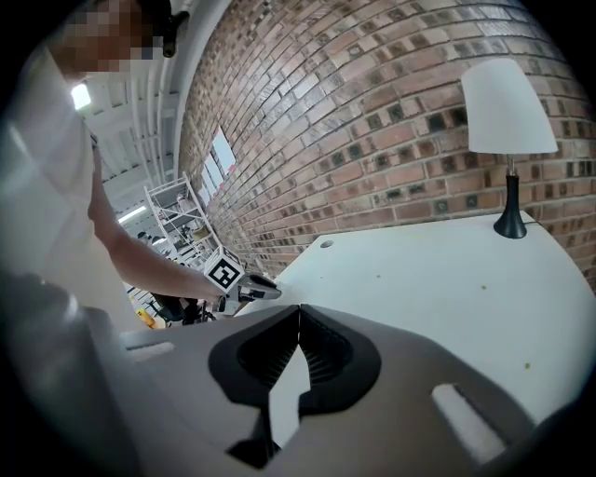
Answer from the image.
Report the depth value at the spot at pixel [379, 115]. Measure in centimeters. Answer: roughly 30.6 centimeters
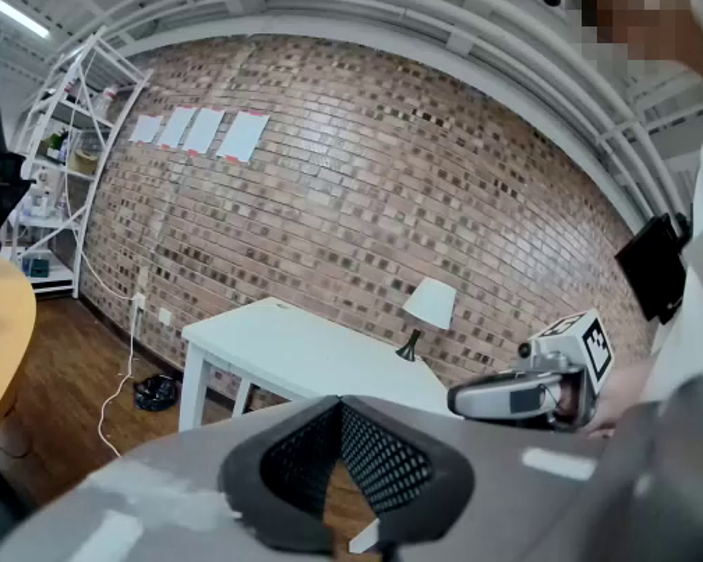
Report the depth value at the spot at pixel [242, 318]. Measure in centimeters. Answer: roughly 60.0 centimeters
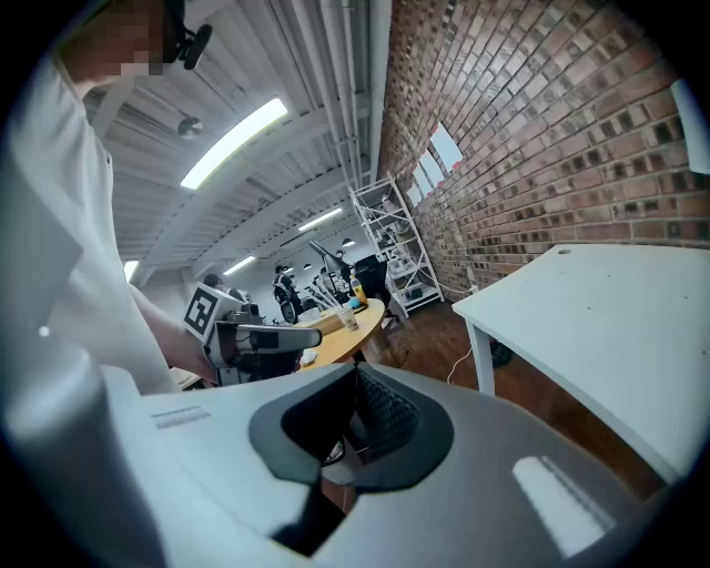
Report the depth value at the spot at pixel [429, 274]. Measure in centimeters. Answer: roughly 233.4 centimeters
